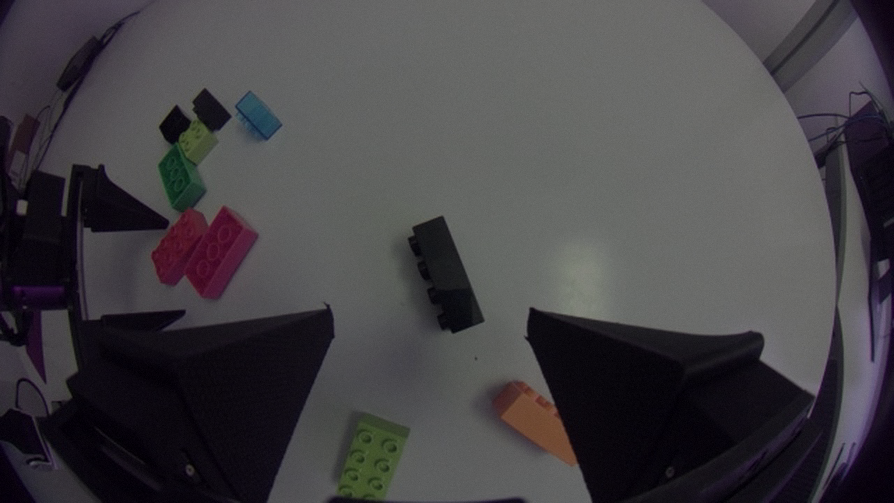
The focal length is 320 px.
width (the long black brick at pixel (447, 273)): 22 mm
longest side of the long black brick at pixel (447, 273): 62 mm
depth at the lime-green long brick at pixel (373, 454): 158 mm
